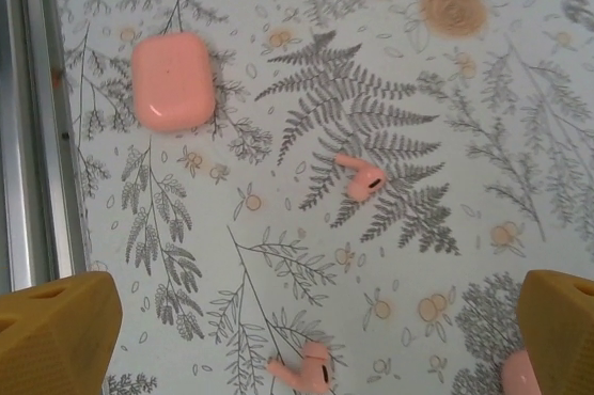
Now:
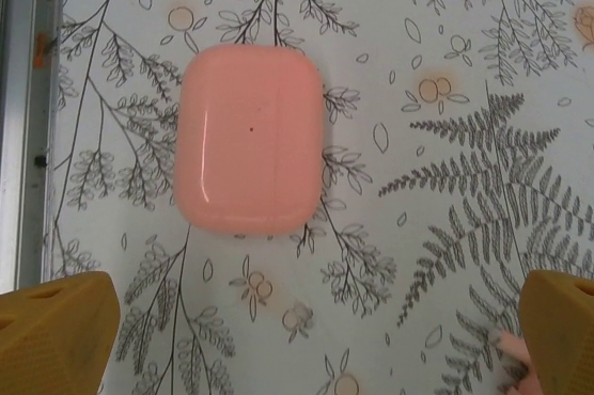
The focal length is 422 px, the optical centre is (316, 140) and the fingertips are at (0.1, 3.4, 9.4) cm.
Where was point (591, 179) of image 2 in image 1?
[386, 67]
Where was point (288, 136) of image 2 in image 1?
[189, 72]
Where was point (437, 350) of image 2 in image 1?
[304, 174]
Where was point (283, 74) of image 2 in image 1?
[181, 43]
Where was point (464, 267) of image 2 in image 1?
[313, 128]
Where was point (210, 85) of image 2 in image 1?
[144, 57]
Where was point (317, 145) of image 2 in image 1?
[207, 74]
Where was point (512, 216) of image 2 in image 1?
[338, 96]
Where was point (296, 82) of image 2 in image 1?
[189, 46]
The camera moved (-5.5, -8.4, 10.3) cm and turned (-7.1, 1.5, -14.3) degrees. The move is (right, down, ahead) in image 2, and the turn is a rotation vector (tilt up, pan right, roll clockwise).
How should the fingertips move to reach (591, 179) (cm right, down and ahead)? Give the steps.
Same point in image 1: (386, 67)
Lens distortion: small
Without the rotation = (386, 67) rotated by (7.1, -1.5, 14.3) degrees = (399, 32)
Parallax in x = 399 - 591 = -192 px
Pixels from centre = 399 - 316 = 83 px
Depth = (focal length * move right - pixels from centre * move ahead) / parallax = (422 * (-5.5) - 83 * 10.3) / (-192) = (-2321 - 854.9) / (-192) = -3175.9 / (-192) = 16.5 cm
Right of the camera = (x - centre x) * depth / focal length = (591 - 316) * 16.5 / 422 = 10.8 cm
Down from the camera = (y - centre y) * depth / focal length = (179 - 140) * 16.5 / 422 = 1.5 cm
Offset = (right, down, depth) - fingertips = (10.8, 1.5, 16.5) - (0.1, 3.4, 9.4) = (10.7, -1.9, 7.1) cm
Between the fingers? no
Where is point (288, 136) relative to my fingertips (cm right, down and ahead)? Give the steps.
Same point in image 1: (189, 72)
Lens distortion: small
Without the rotation = (189, 72) rotated by (7.1, -1.5, 14.3) degrees = (201, -16)
Parallax in y = -16 - 136 = -152 px
Pixels from centre = -16 - 140 = -156 px
Depth = (focal length * move down - pixels from centre * move ahead) / parallax = (422 * (-8.4) - (-156) * 10.3) / (-152) = (-3544.8 - (-1606.8)) / (-152) = -1938 / (-152) = 12.8 cm
Right of the camera = (x - centre x) * depth / focal length = (288 - 316) * 12.8 / 422 = -0.8 cm
Down from the camera = (y - centre y) * depth / focal length = (136 - 140) * 12.8 / 422 = -0.1 cm
Offset = (right, down, depth) - fingertips = (-0.8, -0.1, 12.8) - (0.1, 3.4, 9.4) = (-0.9, -3.5, 3.4) cm
Between the fingers? no
